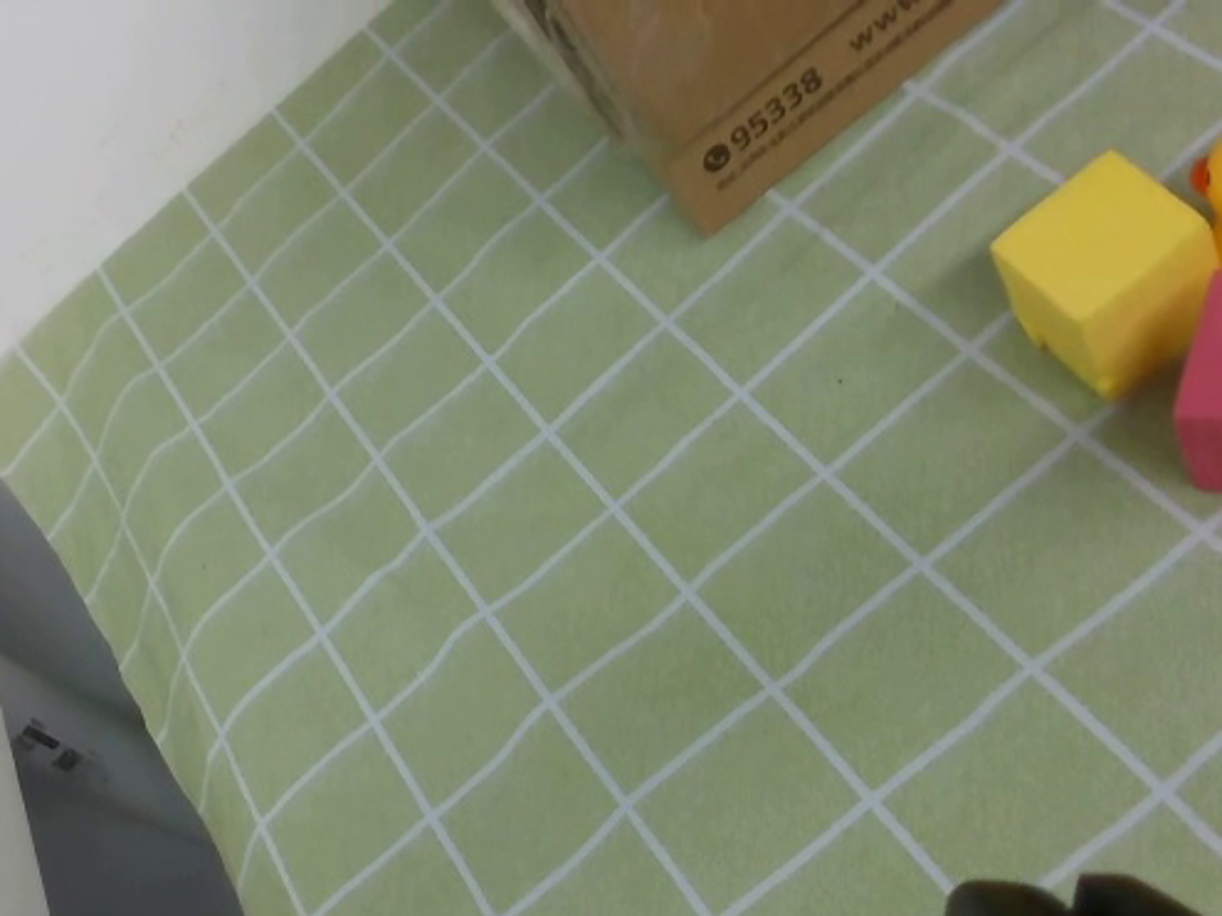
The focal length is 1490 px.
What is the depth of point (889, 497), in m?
0.396
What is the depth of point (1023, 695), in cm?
35.5
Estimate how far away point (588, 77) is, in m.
0.406
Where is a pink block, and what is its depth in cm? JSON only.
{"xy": [1220, 418], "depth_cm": 32.2}
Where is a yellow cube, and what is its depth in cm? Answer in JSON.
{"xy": [1109, 265], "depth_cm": 34.9}
